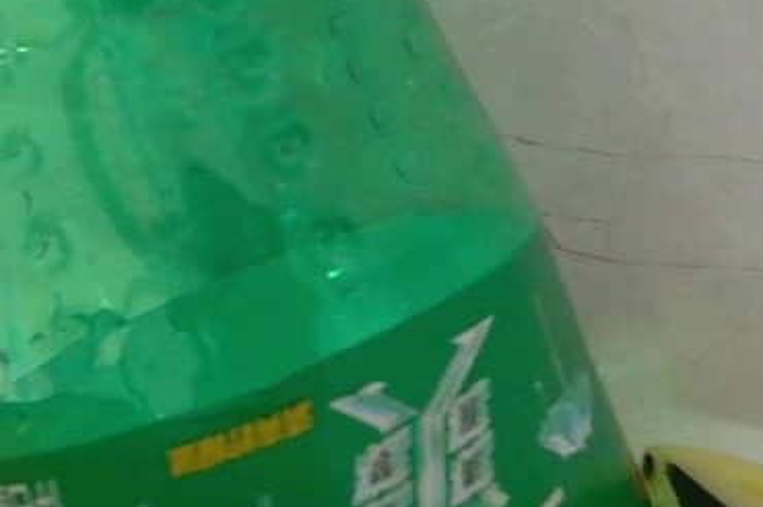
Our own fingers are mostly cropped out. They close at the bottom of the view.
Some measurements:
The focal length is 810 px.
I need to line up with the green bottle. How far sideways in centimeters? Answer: Probably 0.2 centimetres left.
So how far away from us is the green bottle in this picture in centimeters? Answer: Around 6.2 centimetres.
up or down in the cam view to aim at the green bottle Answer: That's a move up.
